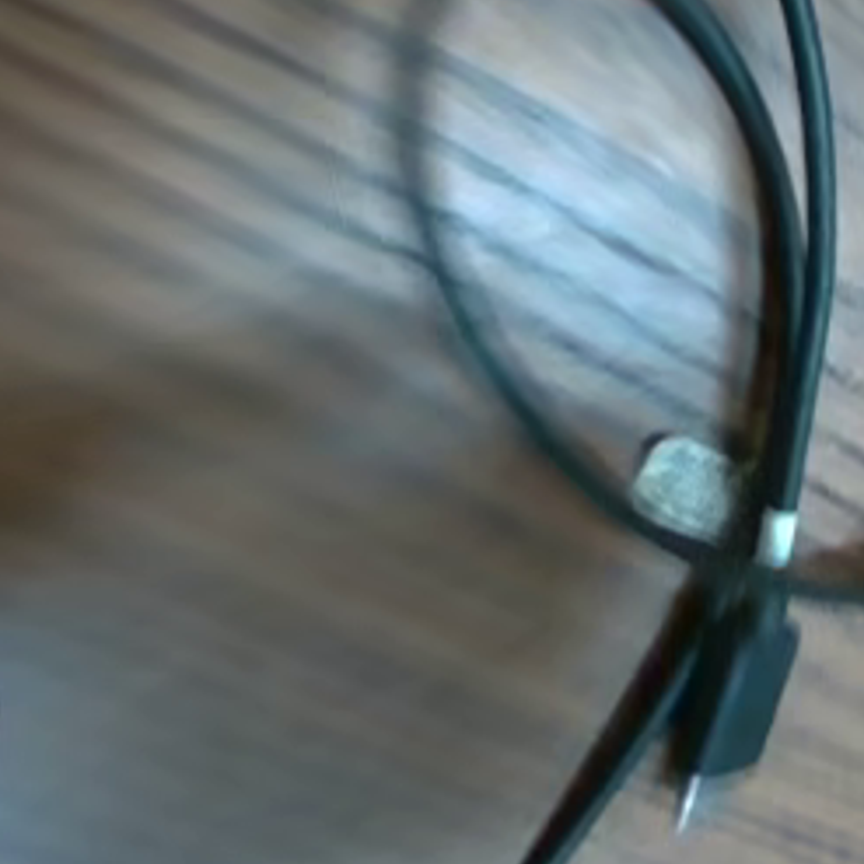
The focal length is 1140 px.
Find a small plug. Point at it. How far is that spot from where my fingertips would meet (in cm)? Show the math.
Where the fingertips would meet: at (541, 705), depth ~ 9.5 cm
Small plug: at (746, 652), depth ~ 14.1 cm
Forward = object depth - fingertip depth = 14.1 - 9.5 = 4.6 cm
Right of the fingertips ~ 2.5 cm
Down from the fingertips ~ 1.0 cm
Total distance = sqrt(forward**2 + right**2 + down**2) = sqrt(4.6**2 + 2.5**2 + 1.0**2) = 5.3 cm
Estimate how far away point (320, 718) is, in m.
0.129
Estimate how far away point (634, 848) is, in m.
0.144
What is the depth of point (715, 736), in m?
0.141
